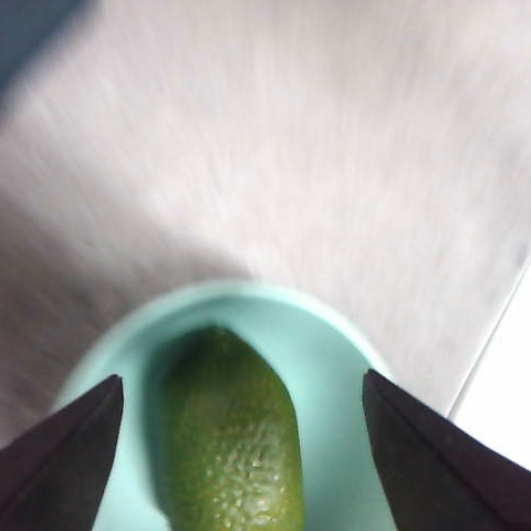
1. Is the robot's tool lined up with the bowl at <314, 349>, allowing 20 millimeters of error?
no
2. Along the approach vector, what's the offset from the TCP to the bowl at <314, 349>? A rough figure will do. Answer in a sentence.
In the pointing direction, the distance still to close between the jaws and the bowl at <314, 349> is 62 millimeters.
